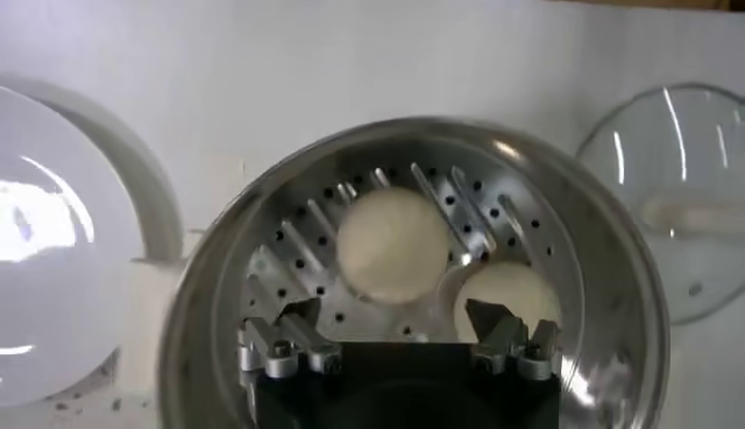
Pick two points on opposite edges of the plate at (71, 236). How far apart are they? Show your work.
Real size ≈ 27.0 cm
Opposite edges: (72, 125), (72, 384)
Apparent size = 384 - 125 = 259 px
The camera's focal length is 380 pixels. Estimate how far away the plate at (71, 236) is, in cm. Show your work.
Depth = focal length * real size / apparent size = 380 * 27.0 / 259 = 39.6 cm
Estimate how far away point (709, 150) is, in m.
0.451
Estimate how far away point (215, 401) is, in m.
0.261
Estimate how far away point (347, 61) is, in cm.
39.7
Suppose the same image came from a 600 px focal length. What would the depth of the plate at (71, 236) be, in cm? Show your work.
Depth = focal length * real size / apparent size = 600 * 27.0 / 259 = 62.5 cm
